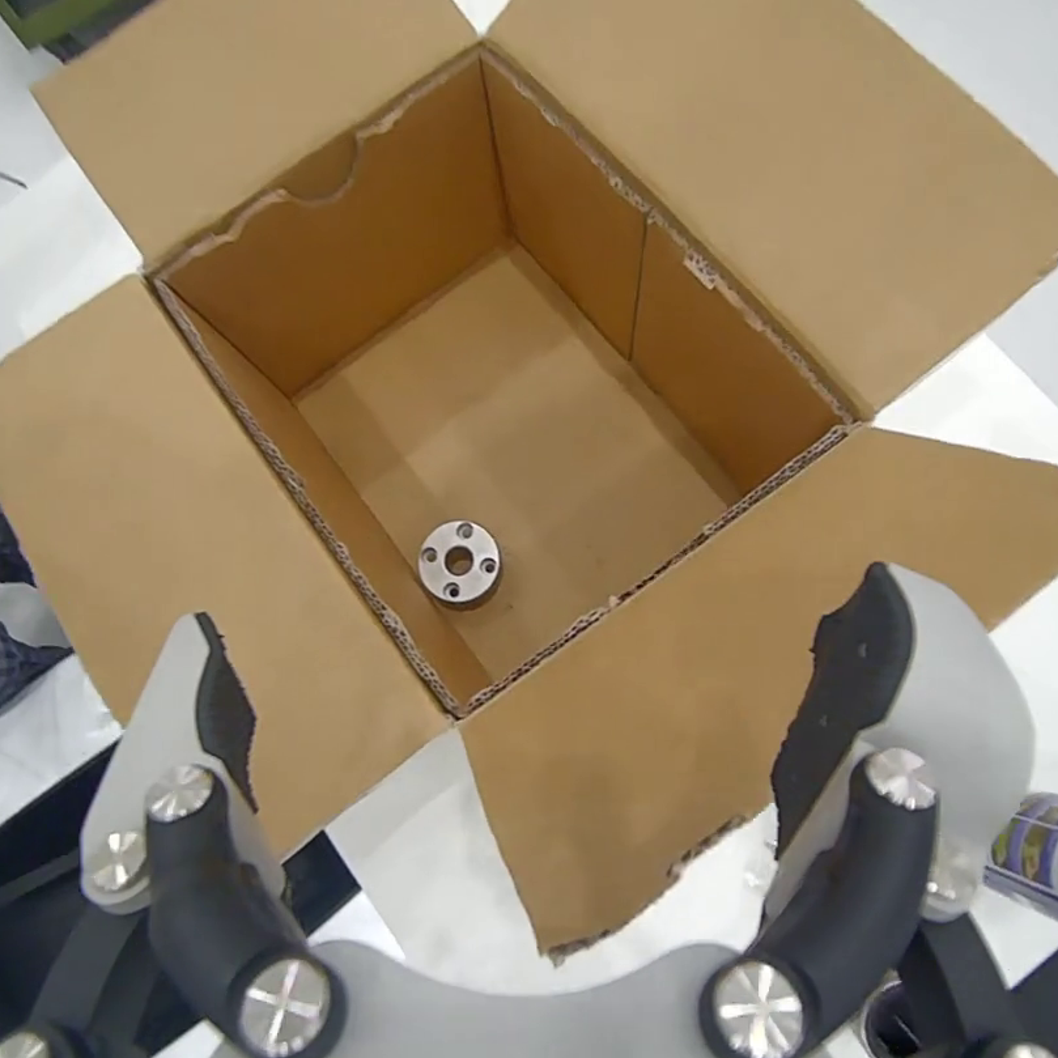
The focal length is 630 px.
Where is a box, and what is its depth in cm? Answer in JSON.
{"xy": [387, 241], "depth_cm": 41.7}
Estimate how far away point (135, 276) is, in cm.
33.3
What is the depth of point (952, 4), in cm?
132.9
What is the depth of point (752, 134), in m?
0.286
